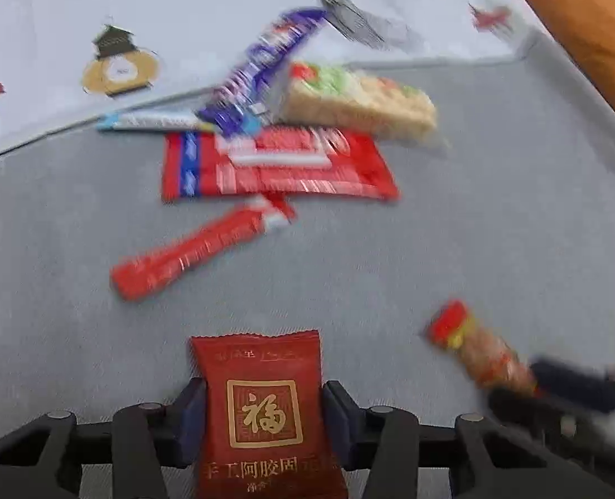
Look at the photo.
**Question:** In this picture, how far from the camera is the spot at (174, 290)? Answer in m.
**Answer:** About 0.19 m

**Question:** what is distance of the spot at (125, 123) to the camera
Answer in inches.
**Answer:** About 10 in

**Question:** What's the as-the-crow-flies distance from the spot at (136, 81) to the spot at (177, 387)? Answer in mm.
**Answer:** About 232 mm

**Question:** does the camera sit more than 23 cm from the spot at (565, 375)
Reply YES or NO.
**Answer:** NO

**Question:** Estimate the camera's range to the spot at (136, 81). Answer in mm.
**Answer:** About 278 mm

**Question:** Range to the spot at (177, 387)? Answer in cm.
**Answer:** About 16 cm

